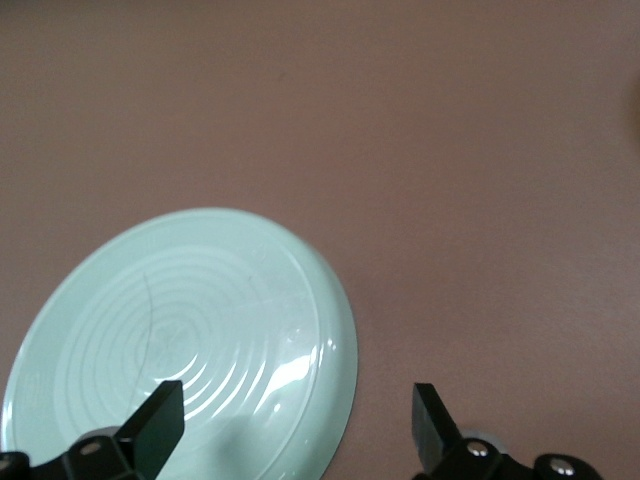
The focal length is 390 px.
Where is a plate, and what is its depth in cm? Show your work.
Pixel: (212, 299)
Edges: (23, 344), (356, 344)
Apparent size = 356 - 23 = 333 px
Actual size: about 17.3 cm
Depth = focal length * actual size / apparent size = 390 * 17.3 / 333 = 20.3 cm
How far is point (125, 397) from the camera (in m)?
0.182
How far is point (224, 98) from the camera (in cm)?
30.3
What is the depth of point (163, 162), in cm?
27.7
